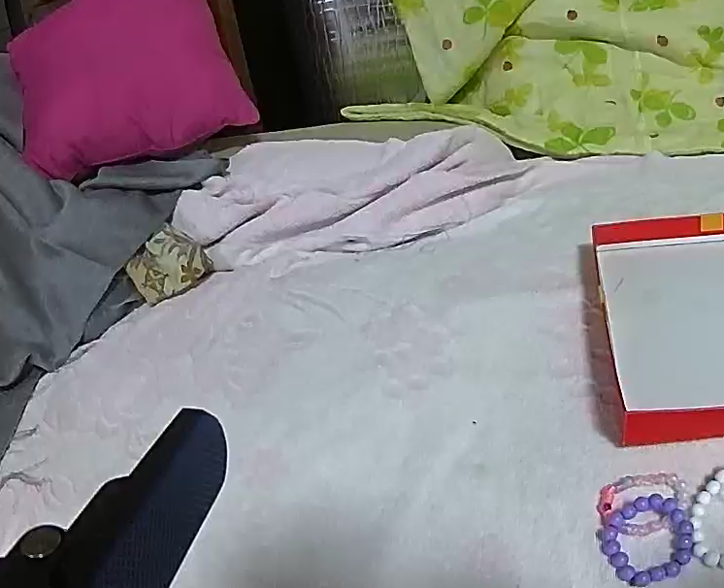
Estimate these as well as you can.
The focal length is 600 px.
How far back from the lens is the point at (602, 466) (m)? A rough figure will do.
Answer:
Its depth is about 0.36 metres.
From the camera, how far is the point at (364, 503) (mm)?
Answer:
Depth: 393 millimetres.
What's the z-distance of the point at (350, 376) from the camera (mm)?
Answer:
Maybe 509 millimetres.
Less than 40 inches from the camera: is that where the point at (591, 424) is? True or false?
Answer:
true
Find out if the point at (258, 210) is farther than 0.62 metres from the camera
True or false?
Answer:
true
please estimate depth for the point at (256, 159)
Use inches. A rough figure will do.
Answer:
Its depth is about 34 inches.
